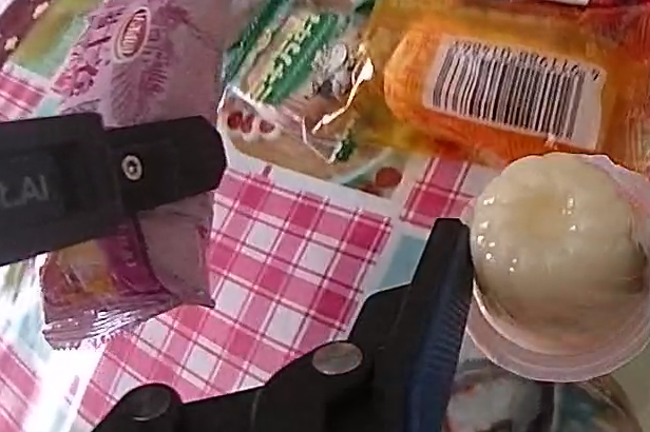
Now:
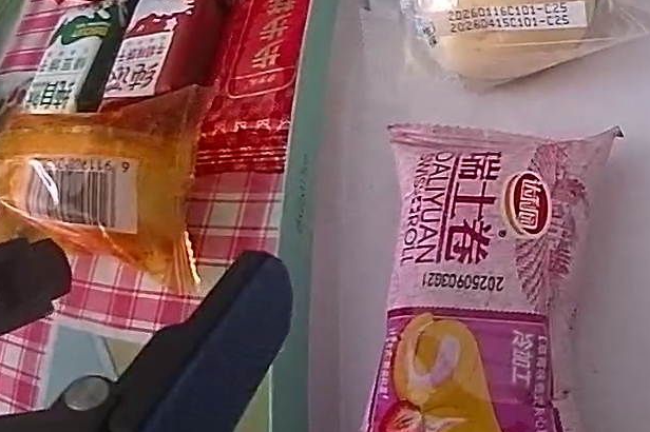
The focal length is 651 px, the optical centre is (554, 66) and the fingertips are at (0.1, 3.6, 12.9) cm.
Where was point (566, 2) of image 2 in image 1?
out of view
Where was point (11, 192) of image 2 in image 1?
[413, 71]
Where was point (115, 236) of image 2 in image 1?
[562, 149]
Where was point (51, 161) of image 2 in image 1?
[485, 48]
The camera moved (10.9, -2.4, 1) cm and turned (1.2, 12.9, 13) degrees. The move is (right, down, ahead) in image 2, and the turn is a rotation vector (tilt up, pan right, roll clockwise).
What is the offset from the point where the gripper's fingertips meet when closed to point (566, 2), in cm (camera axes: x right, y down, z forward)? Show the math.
Same point in image 1: out of view, so can't triangulate
Depth: about 18.1 cm
Right of the camera = (x - centre x) * depth / focal length = (566 - 554) * 18.1 / 651 = 0.3 cm
Down from the camera = (y - centre y) * depth / focal length = (2 - 66) * 18.1 / 651 = -1.8 cm
From the fingertips = (right, down, depth) - fingertips = (0.3, -1.8, 18.1) - (0.1, 3.6, 12.9) = (0.2, -5.4, 5.2) cm
Would closing now pinch that exact spot? no
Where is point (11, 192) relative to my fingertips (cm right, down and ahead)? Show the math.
Same point in image 1: (413, 71)
Lens distortion: too large to triangulate
Depth: about 16.8 cm
Right of the camera: about -19.4 cm
Down from the camera: about 4.5 cm
From the fingertips = (right, down, depth) - fingertips = (-19.4, 4.5, 16.8) - (0.1, 3.6, 12.9) = (-19.5, 0.9, 3.9) cm
Would closing now pinch that exact spot? no
